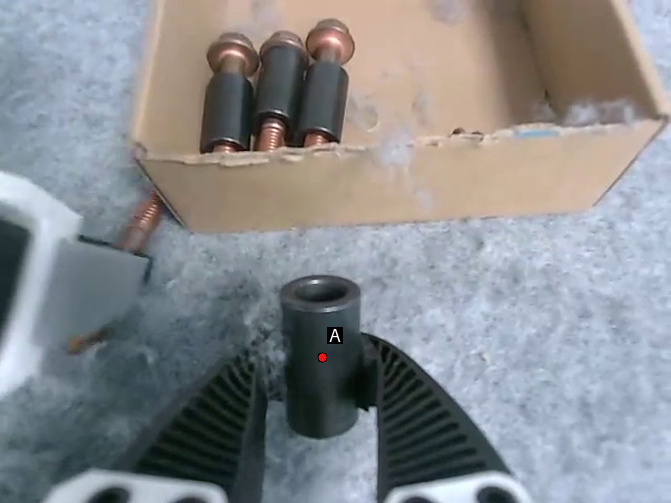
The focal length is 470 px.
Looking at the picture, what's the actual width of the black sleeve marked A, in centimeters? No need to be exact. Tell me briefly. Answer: roughly 2cm
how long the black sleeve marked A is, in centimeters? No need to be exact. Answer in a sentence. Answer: I make the black sleeve marked A about 4cm.
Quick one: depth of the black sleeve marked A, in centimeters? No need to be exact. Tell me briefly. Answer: 11cm, roughly.
